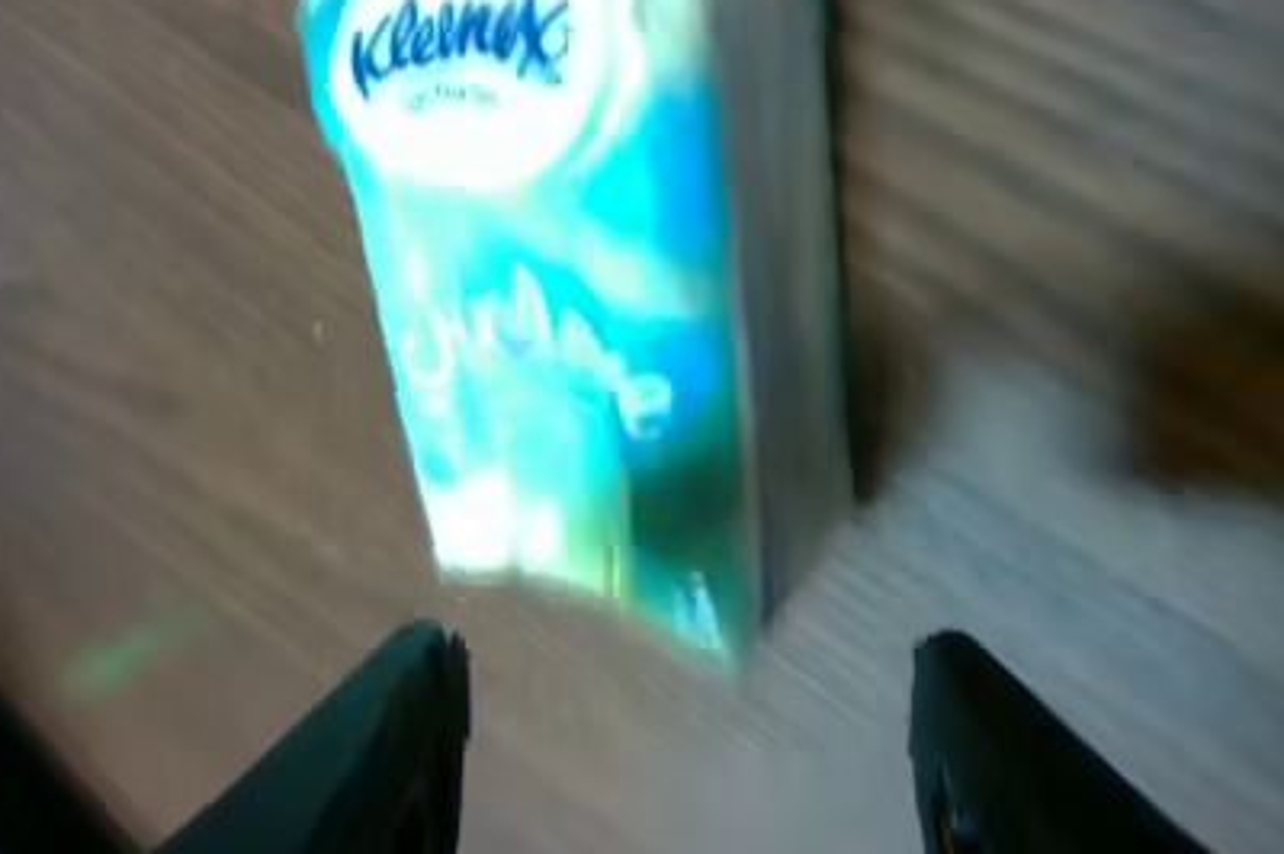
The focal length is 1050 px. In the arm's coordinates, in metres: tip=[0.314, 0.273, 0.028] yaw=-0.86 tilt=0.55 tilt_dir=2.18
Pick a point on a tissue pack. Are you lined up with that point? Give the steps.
Tissue pack: at (569, 72)
Where the gripper would land: (761, 622)
Error right in the picture ≈ -0.018 m
Error up in the picture ≈ 0.053 m
Picture right, in the arm's axes = (cos(yaw), sin(yaw)) = (cos(-0.86), sin(-0.86)) = (0.652, -0.758)
Picture up, in the arm's axes = (-sin(yaw), cos(yaw)) = (0.758, 0.652)
Move = error right × picture right + error up × picture up = -0.018 × (0.652, -0.758) + 0.053 × (0.758, 0.652) = (0.028, 0.048) m
Goal = tip + move = (0.314, 0.273) + (0.028, 0.048) = (0.342, 0.321) m
Length of the move = √(0.028² + 0.048²) = 0.056 m
Lined up (within 0.02 m)? 0.056 ≥ 0.02, so no
